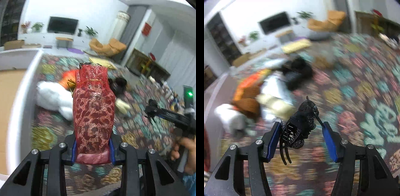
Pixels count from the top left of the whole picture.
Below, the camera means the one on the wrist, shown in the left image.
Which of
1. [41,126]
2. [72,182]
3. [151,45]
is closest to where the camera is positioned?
[72,182]

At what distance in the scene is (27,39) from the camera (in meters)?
1.768

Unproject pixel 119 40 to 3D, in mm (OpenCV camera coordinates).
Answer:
(739, -1897, 2576)

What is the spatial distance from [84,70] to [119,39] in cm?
318.6

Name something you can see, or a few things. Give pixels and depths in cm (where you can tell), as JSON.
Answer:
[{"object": "red mesh pouch", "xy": [93, 108]}, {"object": "white box", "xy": [20, 96]}, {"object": "patterned rug", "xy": [133, 128], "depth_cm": 34.6}]

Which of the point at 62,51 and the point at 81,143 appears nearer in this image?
the point at 81,143

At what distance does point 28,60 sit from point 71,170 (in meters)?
0.490

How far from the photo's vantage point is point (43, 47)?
6.470 feet

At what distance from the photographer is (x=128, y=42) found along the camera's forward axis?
2.366 meters

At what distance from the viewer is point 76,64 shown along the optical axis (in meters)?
0.558

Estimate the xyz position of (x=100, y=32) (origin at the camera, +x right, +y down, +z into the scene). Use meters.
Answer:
(0.114, -2.160, 2.538)

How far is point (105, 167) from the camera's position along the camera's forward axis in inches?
7.91

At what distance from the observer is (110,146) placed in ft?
0.260

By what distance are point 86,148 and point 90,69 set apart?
0.088 metres

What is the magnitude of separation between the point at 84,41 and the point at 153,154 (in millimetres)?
3122

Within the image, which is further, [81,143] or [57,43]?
[57,43]

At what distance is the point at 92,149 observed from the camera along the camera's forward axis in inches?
3.03

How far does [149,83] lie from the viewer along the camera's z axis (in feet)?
2.984
